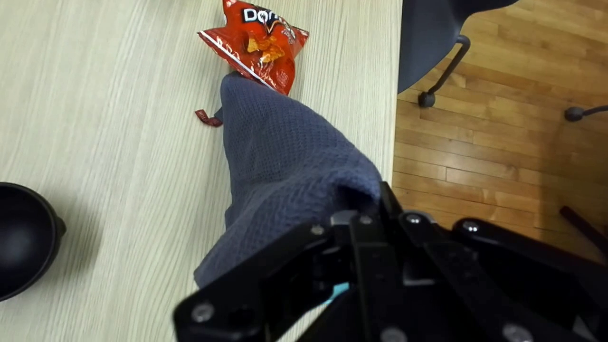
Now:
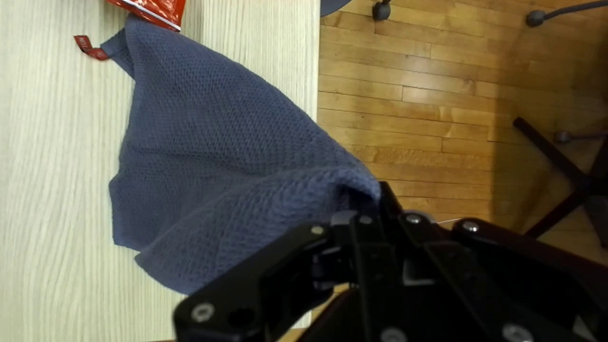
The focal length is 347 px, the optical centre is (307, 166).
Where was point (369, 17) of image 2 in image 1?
[415, 104]
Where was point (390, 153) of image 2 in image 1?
hidden
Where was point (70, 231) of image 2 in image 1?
[179, 256]
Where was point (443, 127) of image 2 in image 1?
[487, 209]
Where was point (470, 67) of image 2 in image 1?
[511, 154]
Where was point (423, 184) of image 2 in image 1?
hidden
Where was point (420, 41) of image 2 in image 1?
[462, 127]
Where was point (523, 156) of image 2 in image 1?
[573, 246]
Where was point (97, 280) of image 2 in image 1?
hidden
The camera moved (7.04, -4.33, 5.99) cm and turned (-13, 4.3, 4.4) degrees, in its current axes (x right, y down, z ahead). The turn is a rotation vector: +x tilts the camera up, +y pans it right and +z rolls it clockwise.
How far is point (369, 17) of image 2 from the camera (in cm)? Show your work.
Match in image 1: (415, 104)
Lens distortion: small
With the camera's turn undone = (415, 104) rotated by (13, -4.3, -4.4) degrees = (385, 12)
Disparity in x = 385 − 369 = 16 px
Pixels from centre = 385 − 307 = 78 px
Depth = (focal length × move right − pixels from centre × move ahead) / disparity = (347 × 7.04 − 78 × 5.99) / 16 = (2442.88 − 467.22) / 16 = 1975.66 / 16 = 123.5 cm
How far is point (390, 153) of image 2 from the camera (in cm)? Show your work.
Match in image 1: hidden, so can't triangulate
Depth by eye ≈ 127.3 cm
